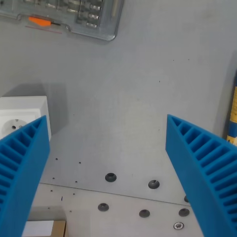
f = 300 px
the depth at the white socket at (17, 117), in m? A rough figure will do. 0.37 metres
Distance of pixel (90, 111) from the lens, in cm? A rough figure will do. 42 centimetres
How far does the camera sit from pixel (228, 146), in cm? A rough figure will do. 11 centimetres
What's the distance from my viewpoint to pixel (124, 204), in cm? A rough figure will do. 49 centimetres
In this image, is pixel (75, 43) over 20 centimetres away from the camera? yes
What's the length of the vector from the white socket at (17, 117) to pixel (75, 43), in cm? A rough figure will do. 12 centimetres
